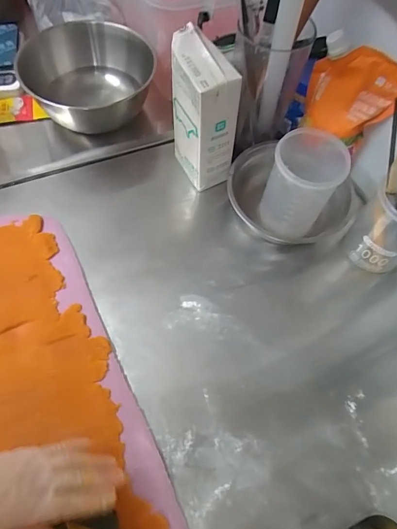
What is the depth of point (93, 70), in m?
0.610
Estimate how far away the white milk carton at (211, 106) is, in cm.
55.0
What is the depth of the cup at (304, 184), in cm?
55.2
